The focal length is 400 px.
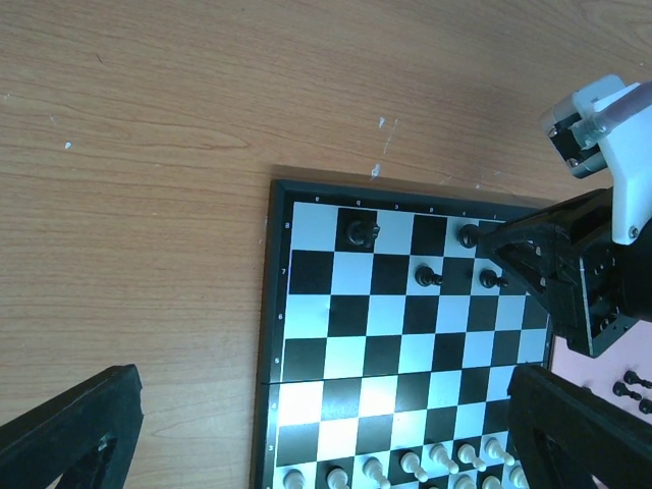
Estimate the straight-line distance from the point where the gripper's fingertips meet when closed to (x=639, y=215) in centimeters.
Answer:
18.0

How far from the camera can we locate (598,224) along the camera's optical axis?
21.4 cm

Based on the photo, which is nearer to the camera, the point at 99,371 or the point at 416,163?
the point at 99,371

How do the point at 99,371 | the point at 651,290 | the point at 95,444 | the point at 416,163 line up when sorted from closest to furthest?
the point at 95,444 → the point at 651,290 → the point at 99,371 → the point at 416,163

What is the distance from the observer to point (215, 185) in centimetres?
26.8

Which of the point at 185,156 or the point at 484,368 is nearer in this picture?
the point at 185,156

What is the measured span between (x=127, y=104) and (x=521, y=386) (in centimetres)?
25.7

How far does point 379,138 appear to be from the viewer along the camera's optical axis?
30.7 cm

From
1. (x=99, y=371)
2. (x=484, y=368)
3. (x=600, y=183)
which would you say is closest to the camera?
(x=99, y=371)

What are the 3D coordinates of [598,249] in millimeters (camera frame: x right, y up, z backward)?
(134, -1, -191)

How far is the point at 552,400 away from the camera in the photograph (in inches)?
3.01

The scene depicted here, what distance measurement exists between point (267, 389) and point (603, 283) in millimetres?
214

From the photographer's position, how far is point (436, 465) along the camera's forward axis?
0.34 meters

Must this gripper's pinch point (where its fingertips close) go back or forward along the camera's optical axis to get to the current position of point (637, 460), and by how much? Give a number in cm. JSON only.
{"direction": "back", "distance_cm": 3.8}

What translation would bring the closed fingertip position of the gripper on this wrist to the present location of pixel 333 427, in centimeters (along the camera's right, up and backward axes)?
(0.8, -10.2, -20.5)

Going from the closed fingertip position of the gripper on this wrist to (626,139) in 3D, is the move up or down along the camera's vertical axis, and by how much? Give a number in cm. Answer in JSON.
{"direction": "up", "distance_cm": 8.3}

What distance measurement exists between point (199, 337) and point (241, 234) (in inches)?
3.03

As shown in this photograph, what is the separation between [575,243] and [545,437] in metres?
0.15

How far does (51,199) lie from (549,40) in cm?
41.7

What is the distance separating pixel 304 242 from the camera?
27.7 centimetres

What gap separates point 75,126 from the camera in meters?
0.24

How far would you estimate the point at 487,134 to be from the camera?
13.48 inches

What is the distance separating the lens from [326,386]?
295mm

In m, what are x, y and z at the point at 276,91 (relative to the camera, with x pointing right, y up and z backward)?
(-0.032, 0.108, -0.276)

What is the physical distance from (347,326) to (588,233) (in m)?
0.16

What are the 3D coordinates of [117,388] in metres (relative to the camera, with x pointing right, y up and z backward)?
(-0.044, -0.030, -0.085)

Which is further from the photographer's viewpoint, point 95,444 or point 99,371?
point 99,371
